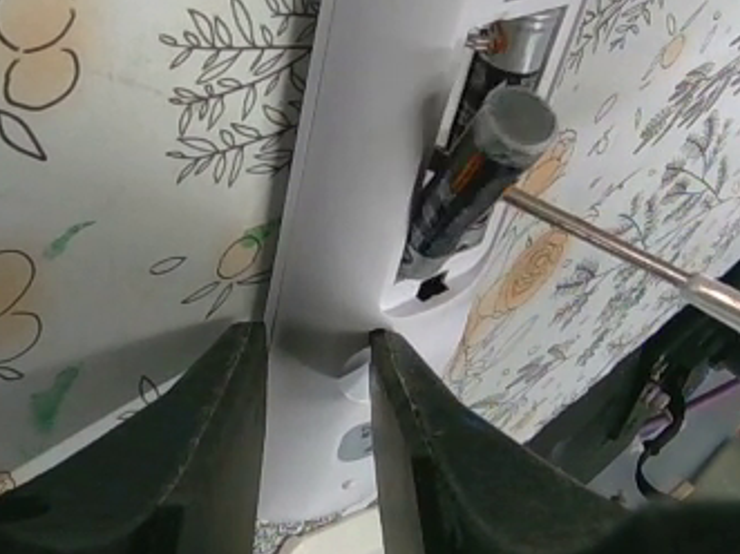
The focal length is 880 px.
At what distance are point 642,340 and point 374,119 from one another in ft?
0.93

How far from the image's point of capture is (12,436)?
0.417 feet

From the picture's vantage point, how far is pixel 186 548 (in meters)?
0.06

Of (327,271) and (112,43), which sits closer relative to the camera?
(112,43)

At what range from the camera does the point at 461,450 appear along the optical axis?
92 millimetres

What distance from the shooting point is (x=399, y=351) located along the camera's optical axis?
12.8cm

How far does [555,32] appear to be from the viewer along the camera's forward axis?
12.7 cm

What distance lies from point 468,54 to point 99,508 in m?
0.08

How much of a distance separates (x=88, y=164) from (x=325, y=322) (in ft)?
0.17

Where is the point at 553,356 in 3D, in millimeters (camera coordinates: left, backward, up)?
(-60, -295, -26)

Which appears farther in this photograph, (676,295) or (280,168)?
(676,295)

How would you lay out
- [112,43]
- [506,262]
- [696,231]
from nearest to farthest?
1. [112,43]
2. [506,262]
3. [696,231]

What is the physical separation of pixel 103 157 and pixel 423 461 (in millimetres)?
55

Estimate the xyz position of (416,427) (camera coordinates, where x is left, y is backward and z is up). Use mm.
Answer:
(-5, -98, -17)

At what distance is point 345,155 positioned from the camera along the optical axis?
123 millimetres

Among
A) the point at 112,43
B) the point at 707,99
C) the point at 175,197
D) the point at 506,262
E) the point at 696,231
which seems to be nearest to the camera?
the point at 112,43

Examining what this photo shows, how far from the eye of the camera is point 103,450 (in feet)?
0.29

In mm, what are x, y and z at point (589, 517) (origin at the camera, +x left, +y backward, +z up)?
(-18, -75, -20)

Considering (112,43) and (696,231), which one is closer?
(112,43)

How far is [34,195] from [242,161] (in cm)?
3.3

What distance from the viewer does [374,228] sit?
13.1 cm

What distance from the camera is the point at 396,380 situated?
0.377ft
